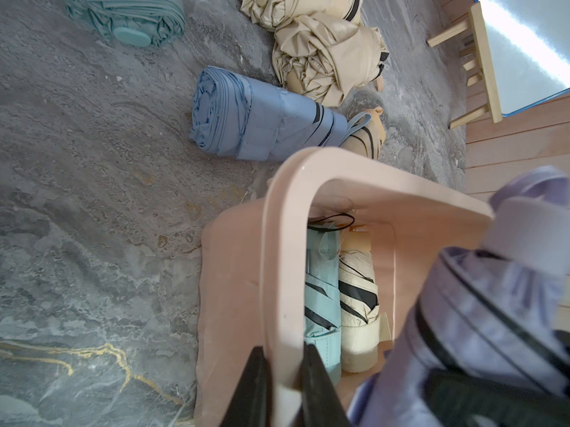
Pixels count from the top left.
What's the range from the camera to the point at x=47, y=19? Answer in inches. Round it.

6

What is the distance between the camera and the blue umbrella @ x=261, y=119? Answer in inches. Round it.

7

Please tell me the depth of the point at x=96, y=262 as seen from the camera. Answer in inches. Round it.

6

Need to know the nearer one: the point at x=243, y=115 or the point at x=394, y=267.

point at x=243, y=115

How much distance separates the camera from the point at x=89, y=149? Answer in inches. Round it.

6

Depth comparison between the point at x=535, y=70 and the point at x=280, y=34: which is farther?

point at x=535, y=70

